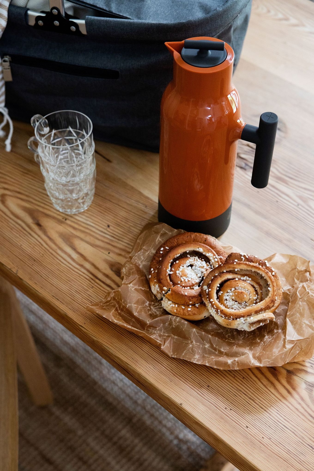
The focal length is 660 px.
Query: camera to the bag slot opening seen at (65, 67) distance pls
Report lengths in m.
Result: Approx. 1.065 m.
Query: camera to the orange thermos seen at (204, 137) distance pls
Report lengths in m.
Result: Approx. 0.889 m.
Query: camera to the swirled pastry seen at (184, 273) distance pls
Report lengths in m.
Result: Approx. 0.940 m.
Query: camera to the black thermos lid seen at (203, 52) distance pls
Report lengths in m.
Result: Approx. 0.858 m.
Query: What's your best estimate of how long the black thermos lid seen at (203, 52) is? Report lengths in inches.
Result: Approx. 2.3 in.
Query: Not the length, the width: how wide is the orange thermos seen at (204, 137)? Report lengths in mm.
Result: Approx. 152 mm.
